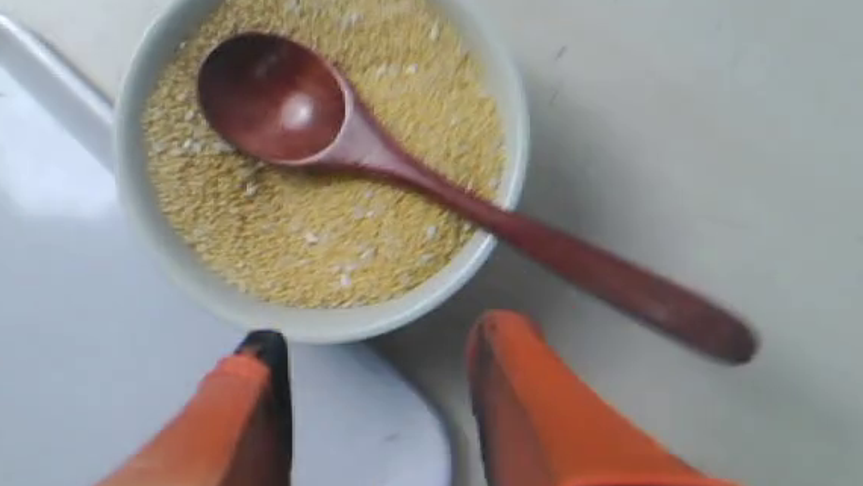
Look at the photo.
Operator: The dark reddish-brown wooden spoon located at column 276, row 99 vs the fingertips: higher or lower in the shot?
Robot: The dark reddish-brown wooden spoon located at column 276, row 99 is higher in the shot.
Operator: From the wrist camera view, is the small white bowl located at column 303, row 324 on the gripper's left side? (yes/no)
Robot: Yes.
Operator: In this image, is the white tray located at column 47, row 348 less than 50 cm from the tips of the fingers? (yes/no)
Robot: Yes.
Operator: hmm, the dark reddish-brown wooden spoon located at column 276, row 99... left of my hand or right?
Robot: For the dark reddish-brown wooden spoon located at column 276, row 99, it's left.
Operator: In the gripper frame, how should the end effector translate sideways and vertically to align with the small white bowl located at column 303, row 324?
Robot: Aligning the claw with the small white bowl located at column 303, row 324 in the tool frame takes 22 mm to the left and 41 mm down.
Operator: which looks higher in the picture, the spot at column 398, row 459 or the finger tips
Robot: The finger tips are higher in the picture.
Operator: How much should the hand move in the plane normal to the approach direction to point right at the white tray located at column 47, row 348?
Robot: The in-plane displacement from the gripper axis to the white tray located at column 47, row 348 amounts to 122 mm to the left and 82 mm down.
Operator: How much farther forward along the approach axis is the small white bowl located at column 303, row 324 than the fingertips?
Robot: That'd be 88 mm.
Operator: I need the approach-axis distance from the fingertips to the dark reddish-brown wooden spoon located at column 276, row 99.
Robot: 124 mm from the fingertips.
